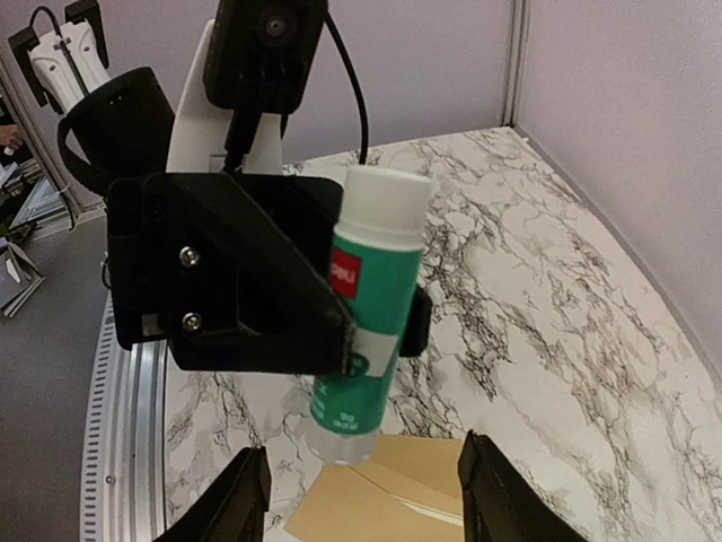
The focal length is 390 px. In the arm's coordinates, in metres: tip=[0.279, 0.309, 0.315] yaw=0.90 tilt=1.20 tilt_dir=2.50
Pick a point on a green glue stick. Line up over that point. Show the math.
Green glue stick: pixel (377, 247)
Where the gripper would land: (356, 466)
Error right in the image ~ 0.008 m
Error up in the image ~ 0.028 m
Image right, in the arm's axes = (cos(yaw), sin(yaw)) = (cos(0.90), sin(0.90)) = (0.622, 0.783)
Image up, in the arm's axes = (-sin(yaw), cos(yaw)) = (-0.783, 0.622)
Move = error right * image right + error up * image up = 0.008 * (0.622, 0.783) + 0.028 * (-0.783, 0.622) = (-0.017, 0.024) m
Goal = tip + move = (0.279, 0.309) + (-0.017, 0.024) = (0.262, 0.333) m
Length of the move = sqrt((-0.017)**2 + 0.024**2) = 0.029 m
Already lined up (within 0.02 m)? 0.029 >= 0.02, so no
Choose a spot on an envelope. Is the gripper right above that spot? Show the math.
Envelope: pixel (402, 496)
Where the gripper would land: (356, 466)
Error right in the image ~ 0.024 m
Error up in the image ~ 0.038 m (as if seen from straight overhead; perspective puts the point's pixel below the landing spot)
Image right, in the arm's axes = (cos(yaw), sin(yaw)) = (cos(0.90), sin(0.90)) = (0.622, 0.783)
Image up, in the arm's axes = (-sin(yaw), cos(yaw)) = (-0.783, 0.622)
Move = error right * image right + error up * image up = 0.024 * (0.622, 0.783) + 0.038 * (-0.783, 0.622) = (-0.015, 0.042) m
Goal = tip + move = (0.279, 0.309) + (-0.015, 0.042) = (0.264, 0.351) m
Length of the move = sqrt((-0.015)**2 + 0.042**2) = 0.045 m
Lined up (within 0.02 m)? 0.045 >= 0.02, so no
